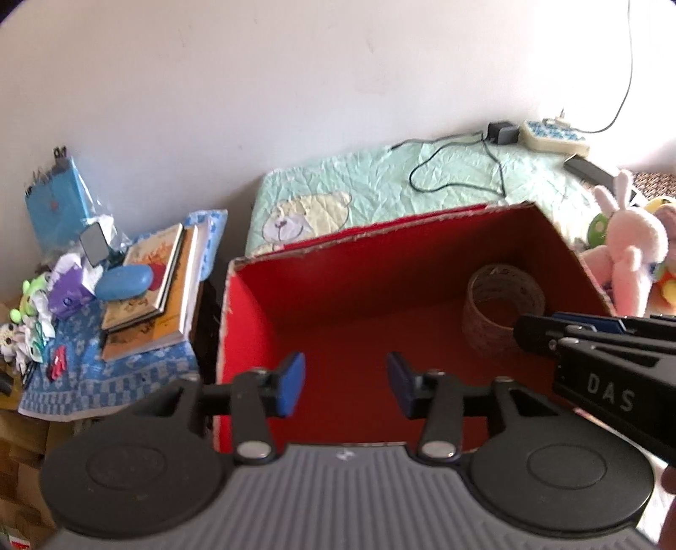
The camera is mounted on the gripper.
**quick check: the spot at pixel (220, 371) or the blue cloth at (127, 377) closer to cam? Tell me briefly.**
The spot at pixel (220, 371) is nearer.

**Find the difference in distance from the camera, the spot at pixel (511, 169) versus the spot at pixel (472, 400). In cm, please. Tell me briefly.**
The spot at pixel (511, 169) sits 42.0 centimetres further back.

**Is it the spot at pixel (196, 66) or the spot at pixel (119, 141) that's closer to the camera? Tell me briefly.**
Going with the spot at pixel (196, 66).

